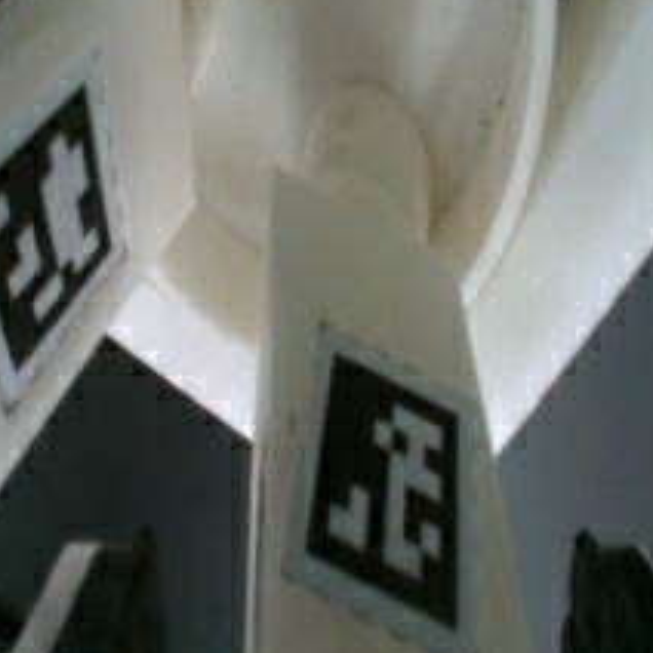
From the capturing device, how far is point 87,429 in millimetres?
231

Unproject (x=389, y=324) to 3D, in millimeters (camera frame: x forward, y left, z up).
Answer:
(79, -10, 0)

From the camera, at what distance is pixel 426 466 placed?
6.9 cm

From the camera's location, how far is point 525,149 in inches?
3.33

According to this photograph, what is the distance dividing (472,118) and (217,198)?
0.069 m

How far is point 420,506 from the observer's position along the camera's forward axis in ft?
0.216

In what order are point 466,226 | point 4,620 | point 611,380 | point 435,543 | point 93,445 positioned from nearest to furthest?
point 435,543
point 466,226
point 611,380
point 93,445
point 4,620

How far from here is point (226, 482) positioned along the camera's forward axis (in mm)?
219

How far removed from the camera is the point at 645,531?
0.537 feet

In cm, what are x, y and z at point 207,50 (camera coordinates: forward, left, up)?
(11.8, 2.9, 3.7)

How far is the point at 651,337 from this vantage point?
0.130 m

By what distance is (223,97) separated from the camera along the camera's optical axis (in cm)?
12.2

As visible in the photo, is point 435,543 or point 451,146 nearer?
point 435,543

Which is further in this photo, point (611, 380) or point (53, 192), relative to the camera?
point (611, 380)

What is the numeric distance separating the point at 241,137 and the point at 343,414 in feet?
0.228

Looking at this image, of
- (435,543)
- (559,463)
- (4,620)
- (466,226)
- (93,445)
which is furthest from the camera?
(4,620)

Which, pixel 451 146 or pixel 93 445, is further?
pixel 93 445

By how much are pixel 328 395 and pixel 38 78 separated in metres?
0.047

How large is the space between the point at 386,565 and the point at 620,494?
5.22 inches

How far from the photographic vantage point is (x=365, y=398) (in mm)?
72

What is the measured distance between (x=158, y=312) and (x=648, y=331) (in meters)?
0.132

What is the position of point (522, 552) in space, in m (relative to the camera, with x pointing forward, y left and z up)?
(0.186, -0.075, -0.049)

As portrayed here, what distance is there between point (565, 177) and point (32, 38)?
0.085 metres
